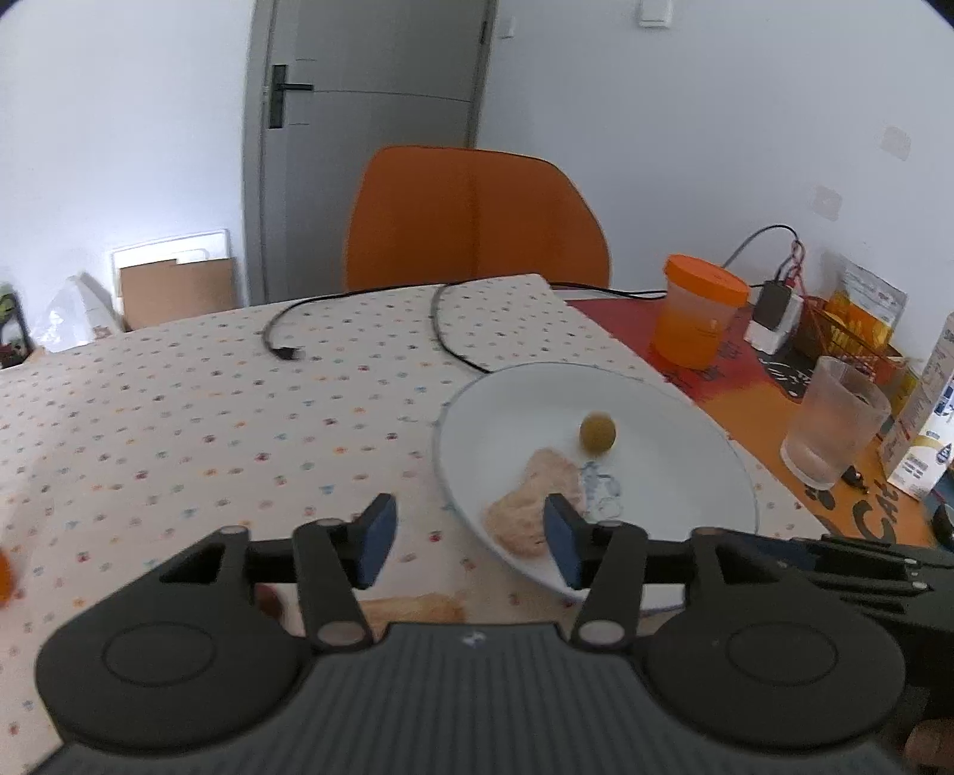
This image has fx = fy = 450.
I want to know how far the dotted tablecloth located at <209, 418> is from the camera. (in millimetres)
285 mm
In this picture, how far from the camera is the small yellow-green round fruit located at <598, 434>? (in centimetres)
28.8 cm
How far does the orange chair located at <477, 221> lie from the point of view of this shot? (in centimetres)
71.6 cm
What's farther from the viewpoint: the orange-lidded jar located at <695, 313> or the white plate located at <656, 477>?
The orange-lidded jar
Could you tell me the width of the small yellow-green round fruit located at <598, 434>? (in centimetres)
2.5 cm
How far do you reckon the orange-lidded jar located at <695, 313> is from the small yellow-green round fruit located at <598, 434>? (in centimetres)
23.0 cm
